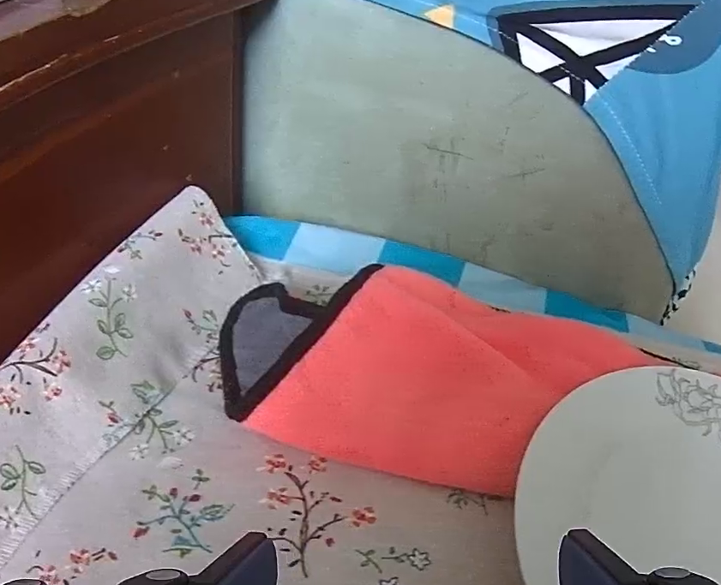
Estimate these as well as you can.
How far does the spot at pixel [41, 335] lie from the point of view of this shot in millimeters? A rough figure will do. 275 mm
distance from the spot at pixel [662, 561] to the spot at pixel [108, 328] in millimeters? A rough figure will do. 280 mm
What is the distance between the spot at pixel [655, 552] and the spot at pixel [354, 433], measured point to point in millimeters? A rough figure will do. 142 mm
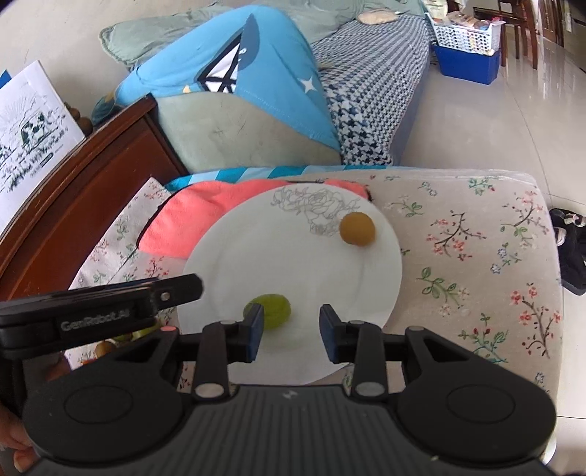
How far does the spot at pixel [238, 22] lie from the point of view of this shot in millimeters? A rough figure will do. 241 mm
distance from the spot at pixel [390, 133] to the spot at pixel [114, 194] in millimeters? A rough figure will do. 632 mm
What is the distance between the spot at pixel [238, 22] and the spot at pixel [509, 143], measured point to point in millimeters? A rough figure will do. 987 mm
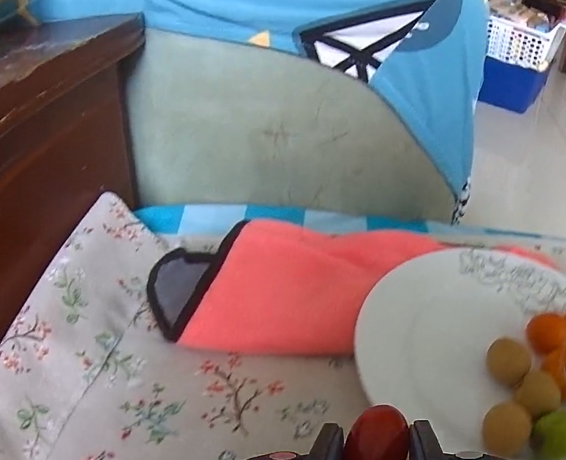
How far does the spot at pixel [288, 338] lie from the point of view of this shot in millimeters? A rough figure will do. 301 mm
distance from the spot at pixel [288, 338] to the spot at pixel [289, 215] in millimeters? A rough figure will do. 180 mm
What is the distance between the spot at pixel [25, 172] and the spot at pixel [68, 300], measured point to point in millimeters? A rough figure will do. 91 mm
